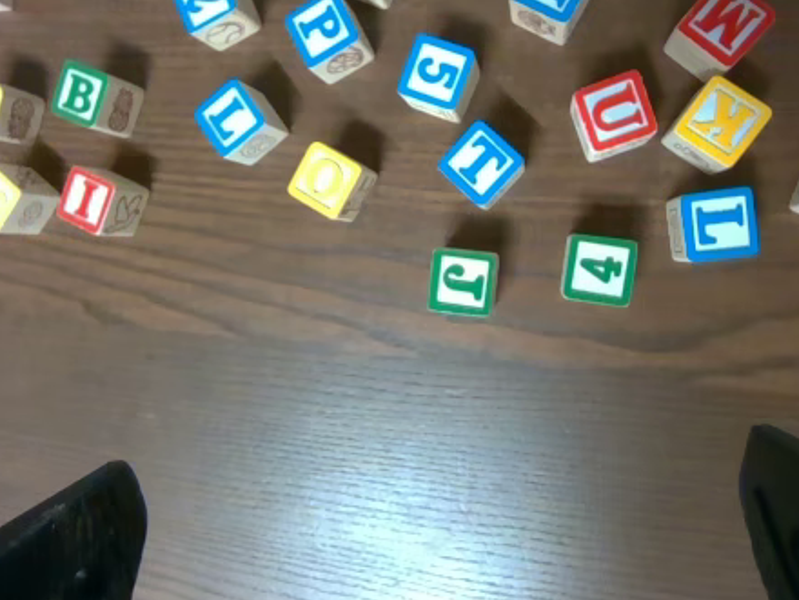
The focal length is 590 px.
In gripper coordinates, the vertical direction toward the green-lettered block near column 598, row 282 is down.
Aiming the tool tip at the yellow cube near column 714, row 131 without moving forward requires 13 cm right and 2 cm up.
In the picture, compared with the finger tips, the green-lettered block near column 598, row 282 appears higher.
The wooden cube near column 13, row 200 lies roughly 33 cm from the fingertips.
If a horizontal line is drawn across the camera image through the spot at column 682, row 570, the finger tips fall above it.
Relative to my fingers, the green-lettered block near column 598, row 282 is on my right.
